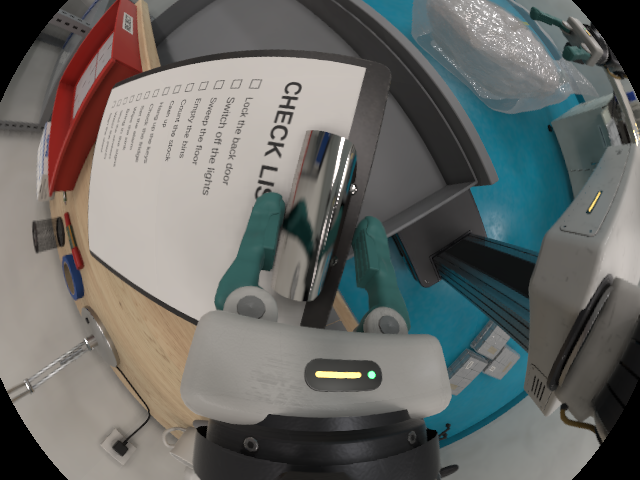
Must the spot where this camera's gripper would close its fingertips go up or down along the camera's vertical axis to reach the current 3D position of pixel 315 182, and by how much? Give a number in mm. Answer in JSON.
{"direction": "up", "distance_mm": 19}

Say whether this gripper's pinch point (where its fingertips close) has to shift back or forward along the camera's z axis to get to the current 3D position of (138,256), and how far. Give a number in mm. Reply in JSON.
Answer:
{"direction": "forward", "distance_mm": 21}

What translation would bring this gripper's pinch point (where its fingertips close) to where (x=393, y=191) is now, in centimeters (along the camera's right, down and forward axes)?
(11.7, -6.6, 19.1)

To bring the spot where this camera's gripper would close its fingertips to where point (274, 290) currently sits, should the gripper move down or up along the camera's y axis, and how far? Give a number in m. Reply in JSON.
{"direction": "down", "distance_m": 0.043}

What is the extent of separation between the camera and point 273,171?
0.119m

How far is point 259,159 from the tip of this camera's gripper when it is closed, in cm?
5.3

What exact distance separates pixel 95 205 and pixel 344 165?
0.924ft

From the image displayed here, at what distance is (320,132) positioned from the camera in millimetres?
104

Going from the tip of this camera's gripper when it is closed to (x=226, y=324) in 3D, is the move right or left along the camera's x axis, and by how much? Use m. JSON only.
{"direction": "left", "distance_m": 0.022}

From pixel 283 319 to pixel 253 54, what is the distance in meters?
0.194

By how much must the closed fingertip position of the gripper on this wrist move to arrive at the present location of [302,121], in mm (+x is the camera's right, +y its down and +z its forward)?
(-11, -60, -11)

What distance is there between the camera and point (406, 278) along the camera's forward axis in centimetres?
106.8

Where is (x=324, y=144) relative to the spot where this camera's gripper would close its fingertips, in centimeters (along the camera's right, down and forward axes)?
(0.2, -3.9, -1.9)

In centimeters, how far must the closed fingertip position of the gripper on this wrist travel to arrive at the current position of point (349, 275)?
100.4

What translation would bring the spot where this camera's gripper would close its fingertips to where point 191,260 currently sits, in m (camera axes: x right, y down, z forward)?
(-0.096, 0.027, 0.014)

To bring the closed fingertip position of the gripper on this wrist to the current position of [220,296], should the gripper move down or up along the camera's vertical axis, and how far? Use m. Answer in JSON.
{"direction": "down", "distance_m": 0.030}

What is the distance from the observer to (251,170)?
120 millimetres

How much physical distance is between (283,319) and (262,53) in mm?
192

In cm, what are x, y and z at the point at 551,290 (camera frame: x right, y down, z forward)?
(21.2, 4.6, 10.2)

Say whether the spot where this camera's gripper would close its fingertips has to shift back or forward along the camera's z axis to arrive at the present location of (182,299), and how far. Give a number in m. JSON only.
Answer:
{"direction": "forward", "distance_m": 0.022}
